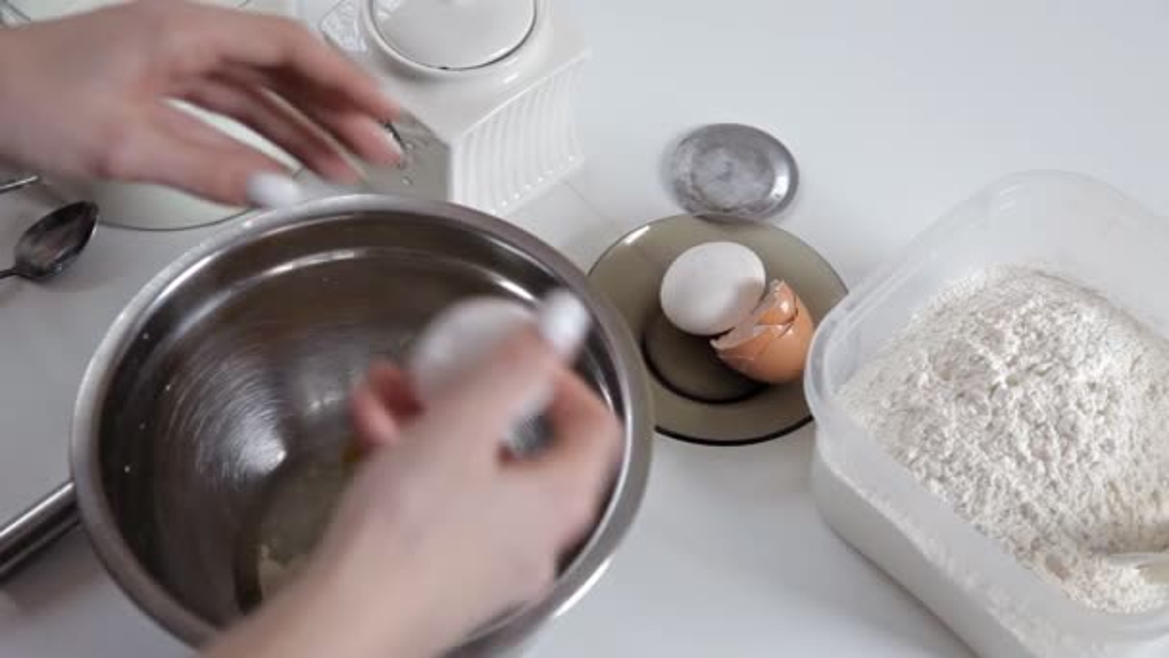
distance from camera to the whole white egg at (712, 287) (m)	0.881
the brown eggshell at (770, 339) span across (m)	0.044
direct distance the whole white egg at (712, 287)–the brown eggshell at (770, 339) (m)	0.038
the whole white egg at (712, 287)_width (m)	0.042
